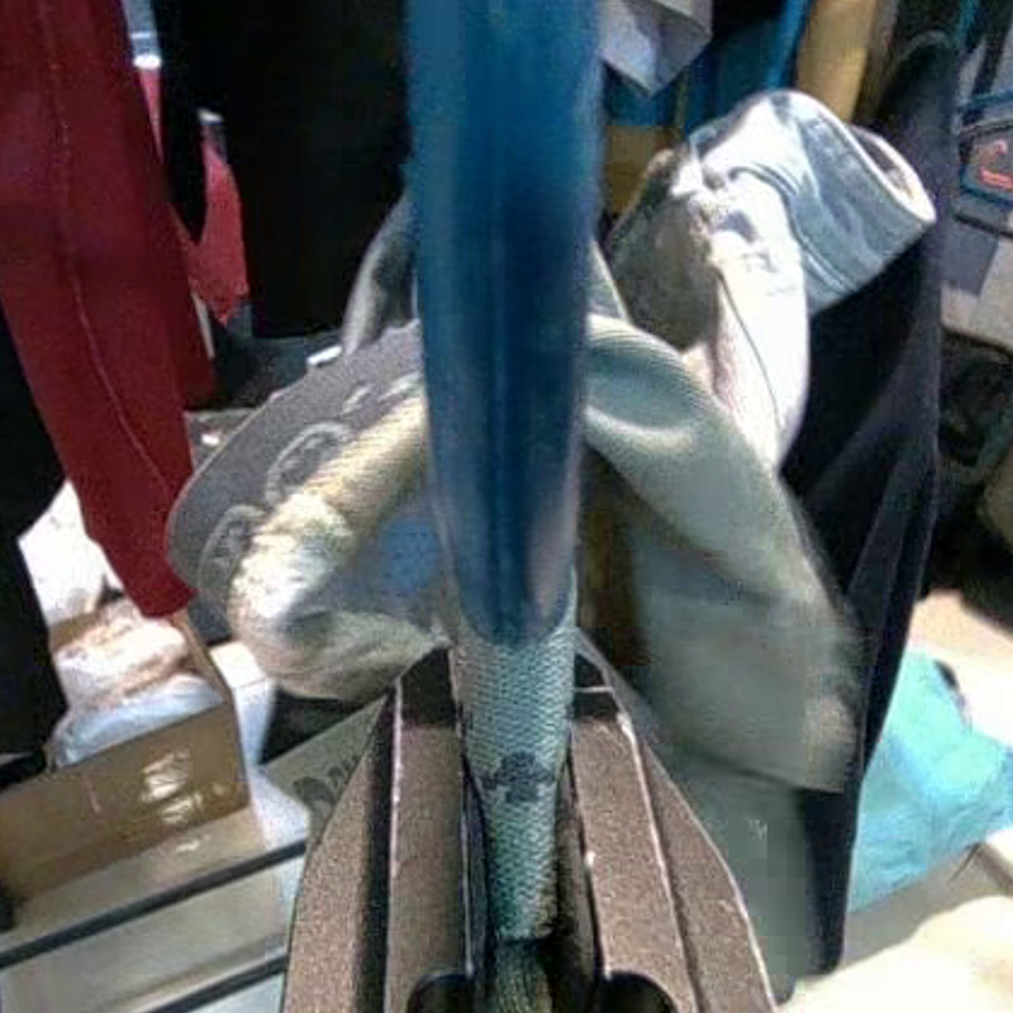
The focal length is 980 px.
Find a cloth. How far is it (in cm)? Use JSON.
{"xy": [753, 225], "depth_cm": 36.1}
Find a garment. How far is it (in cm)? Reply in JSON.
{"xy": [862, 464], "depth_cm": 42.3}
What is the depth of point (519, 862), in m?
0.076
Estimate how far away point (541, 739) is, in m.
0.074
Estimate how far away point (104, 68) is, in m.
0.410
